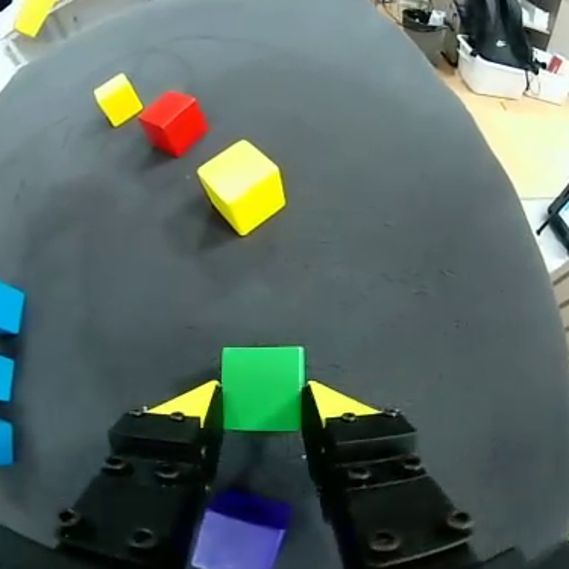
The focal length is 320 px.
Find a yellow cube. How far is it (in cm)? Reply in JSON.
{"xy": [243, 187], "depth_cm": 14.1}
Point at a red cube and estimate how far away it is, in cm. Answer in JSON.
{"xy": [173, 122], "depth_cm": 17.8}
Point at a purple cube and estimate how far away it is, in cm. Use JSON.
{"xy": [240, 536], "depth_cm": 8.2}
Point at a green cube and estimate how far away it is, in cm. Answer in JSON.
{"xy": [263, 386], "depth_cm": 10.2}
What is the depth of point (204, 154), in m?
0.20
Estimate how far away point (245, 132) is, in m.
0.20
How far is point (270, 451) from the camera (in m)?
0.12
